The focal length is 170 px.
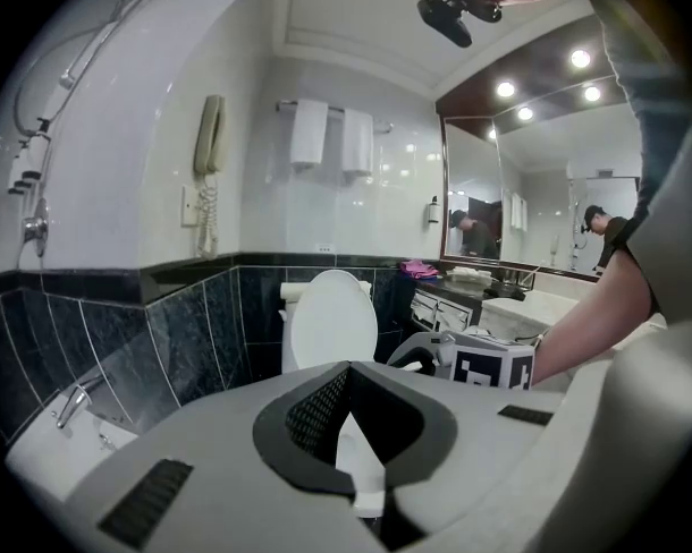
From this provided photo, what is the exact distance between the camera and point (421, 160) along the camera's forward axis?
88.8 cm

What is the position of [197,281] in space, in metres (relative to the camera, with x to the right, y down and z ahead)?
(-0.390, 0.014, 0.372)

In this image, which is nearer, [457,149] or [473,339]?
[473,339]

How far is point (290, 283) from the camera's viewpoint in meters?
0.766

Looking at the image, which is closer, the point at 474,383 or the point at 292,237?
the point at 474,383

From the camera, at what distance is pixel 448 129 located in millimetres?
875

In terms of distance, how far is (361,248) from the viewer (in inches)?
34.59

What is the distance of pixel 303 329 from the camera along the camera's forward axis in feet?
2.035

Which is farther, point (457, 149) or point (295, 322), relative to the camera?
point (457, 149)

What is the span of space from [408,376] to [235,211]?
31.95 inches

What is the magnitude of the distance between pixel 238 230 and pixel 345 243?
0.508 m

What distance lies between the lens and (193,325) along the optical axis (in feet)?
1.109

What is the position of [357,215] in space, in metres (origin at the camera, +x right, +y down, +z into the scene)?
(0.060, -0.309, 0.841)

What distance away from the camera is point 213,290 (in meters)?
0.471

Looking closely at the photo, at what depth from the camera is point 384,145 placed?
0.808 meters

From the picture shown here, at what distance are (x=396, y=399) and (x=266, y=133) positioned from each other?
3.337ft

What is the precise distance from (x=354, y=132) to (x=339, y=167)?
0.612 ft
